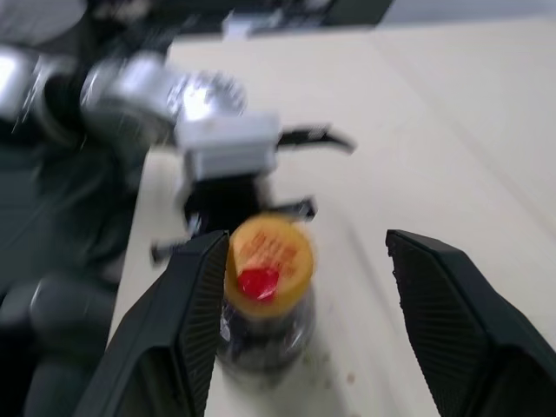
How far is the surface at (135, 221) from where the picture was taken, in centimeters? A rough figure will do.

About 33 centimeters.

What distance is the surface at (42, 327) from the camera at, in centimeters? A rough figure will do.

I'd say 41 centimeters.

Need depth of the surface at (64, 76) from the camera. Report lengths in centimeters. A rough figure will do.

Roughly 26 centimeters.

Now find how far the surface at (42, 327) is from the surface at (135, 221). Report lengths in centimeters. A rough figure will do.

Roughly 22 centimeters.

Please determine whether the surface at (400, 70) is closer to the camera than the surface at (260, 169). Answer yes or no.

No

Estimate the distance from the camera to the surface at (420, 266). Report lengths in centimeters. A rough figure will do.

The surface at (420, 266) sits about 8 centimeters away.

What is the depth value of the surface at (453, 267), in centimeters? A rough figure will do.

That's 7 centimeters.

